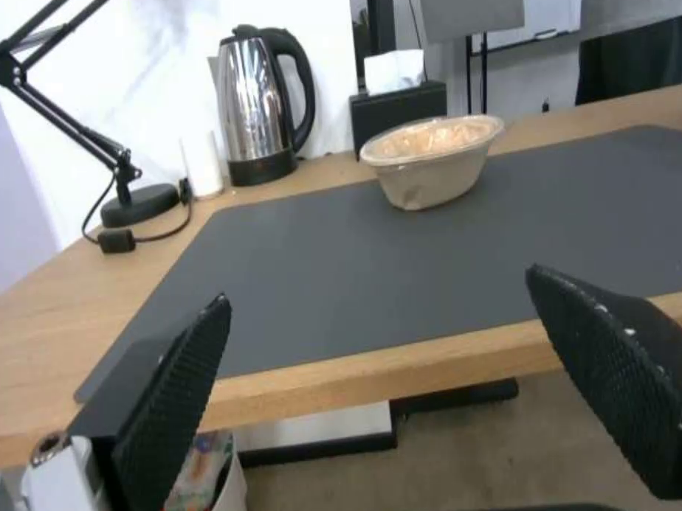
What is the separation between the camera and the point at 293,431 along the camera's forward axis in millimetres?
1287

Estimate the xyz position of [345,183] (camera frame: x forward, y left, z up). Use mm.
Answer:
(649, -10, 97)

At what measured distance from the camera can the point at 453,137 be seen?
550 millimetres

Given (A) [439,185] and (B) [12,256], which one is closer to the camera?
(A) [439,185]

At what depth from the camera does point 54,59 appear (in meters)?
0.81

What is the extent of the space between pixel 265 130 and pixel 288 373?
0.55m

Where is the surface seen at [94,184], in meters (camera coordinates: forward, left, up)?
(0.898, 0.606, 0.131)

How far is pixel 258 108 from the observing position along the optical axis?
0.72m

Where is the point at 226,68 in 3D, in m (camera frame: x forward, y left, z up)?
(0.702, 0.218, 0.271)

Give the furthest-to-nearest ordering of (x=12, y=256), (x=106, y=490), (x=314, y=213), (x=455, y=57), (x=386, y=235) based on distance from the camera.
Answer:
(x=455, y=57) > (x=12, y=256) > (x=314, y=213) > (x=386, y=235) > (x=106, y=490)

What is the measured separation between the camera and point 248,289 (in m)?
0.38

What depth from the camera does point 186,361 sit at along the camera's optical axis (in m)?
0.09

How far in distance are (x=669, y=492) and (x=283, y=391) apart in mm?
205

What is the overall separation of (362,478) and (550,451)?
0.62 metres

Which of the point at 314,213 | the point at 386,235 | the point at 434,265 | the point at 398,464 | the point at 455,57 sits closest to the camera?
the point at 434,265

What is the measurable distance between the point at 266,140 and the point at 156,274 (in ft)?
1.16

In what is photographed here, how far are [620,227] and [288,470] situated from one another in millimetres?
1163

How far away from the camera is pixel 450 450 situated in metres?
1.22

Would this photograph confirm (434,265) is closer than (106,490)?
No

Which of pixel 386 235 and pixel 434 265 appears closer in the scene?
pixel 434 265

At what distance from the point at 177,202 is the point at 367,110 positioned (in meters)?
0.41

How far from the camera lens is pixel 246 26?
0.72m

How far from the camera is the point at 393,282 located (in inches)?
13.33
